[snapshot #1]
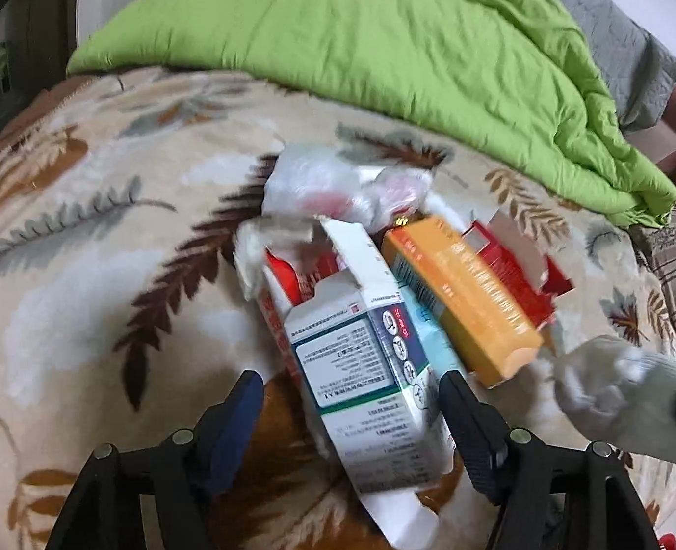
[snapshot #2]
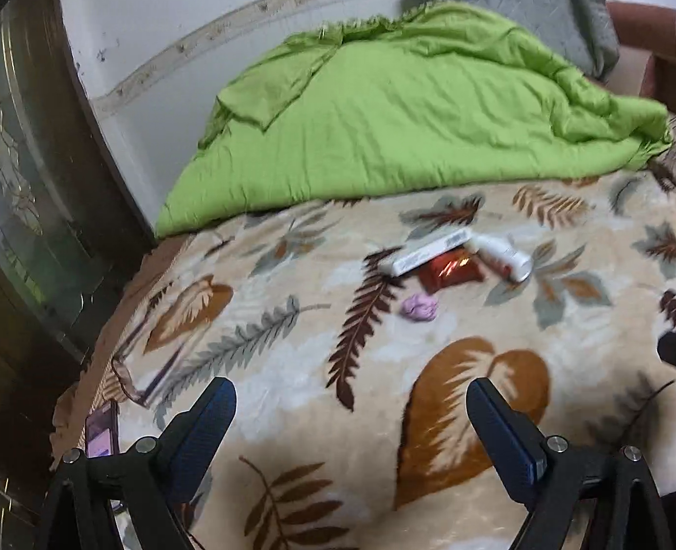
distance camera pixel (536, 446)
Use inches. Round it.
2 inches

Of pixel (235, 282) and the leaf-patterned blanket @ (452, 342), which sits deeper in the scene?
pixel (235, 282)

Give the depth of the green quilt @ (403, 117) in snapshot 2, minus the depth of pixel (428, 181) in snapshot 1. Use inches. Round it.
12 inches

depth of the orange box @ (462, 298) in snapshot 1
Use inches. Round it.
6 inches

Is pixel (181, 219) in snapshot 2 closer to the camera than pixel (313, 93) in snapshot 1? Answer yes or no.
no

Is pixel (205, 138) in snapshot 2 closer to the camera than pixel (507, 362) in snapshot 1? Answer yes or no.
no

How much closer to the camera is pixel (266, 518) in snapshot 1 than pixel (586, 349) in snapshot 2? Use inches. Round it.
4 inches

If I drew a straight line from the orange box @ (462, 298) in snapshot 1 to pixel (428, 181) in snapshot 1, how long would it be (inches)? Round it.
4 inches

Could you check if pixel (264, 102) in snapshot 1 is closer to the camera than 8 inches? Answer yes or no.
no

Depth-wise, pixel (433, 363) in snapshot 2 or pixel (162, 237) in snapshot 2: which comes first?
pixel (433, 363) in snapshot 2

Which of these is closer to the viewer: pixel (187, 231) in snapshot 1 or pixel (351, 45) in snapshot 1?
pixel (187, 231) in snapshot 1

